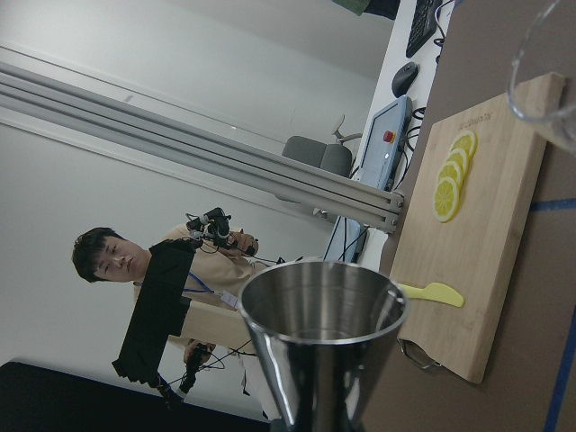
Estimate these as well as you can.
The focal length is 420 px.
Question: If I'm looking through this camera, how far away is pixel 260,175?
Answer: 66.6 cm.

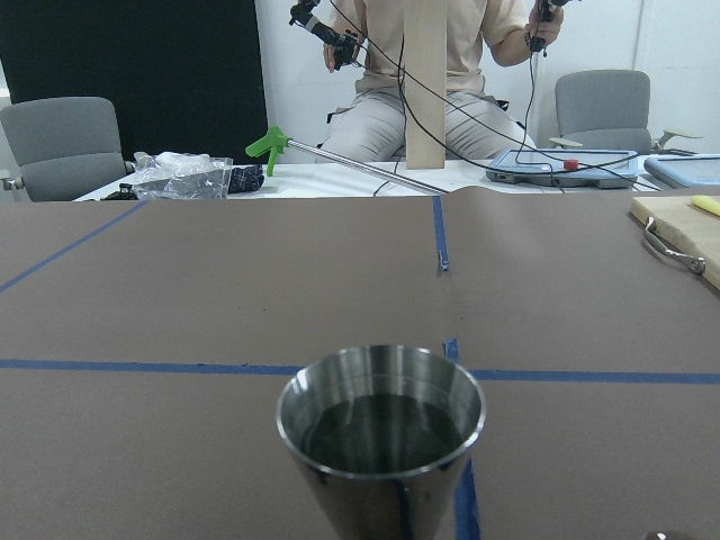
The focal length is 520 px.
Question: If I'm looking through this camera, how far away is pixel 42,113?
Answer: 217.7 cm.

